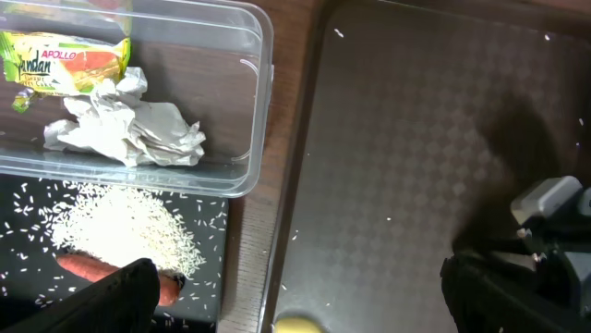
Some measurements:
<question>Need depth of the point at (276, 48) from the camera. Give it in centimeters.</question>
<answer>29.6 cm.</answer>
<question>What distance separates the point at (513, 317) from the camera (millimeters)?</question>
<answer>Roughly 66 mm from the viewpoint.</answer>
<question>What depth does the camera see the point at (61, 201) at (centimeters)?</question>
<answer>It's roughly 31.1 cm from the lens.</answer>
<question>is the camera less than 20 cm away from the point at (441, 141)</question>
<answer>no</answer>
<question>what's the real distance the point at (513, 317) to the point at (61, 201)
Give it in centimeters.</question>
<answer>Approximately 38.4 cm.</answer>
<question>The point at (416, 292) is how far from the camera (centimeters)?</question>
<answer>31.8 cm from the camera.</answer>
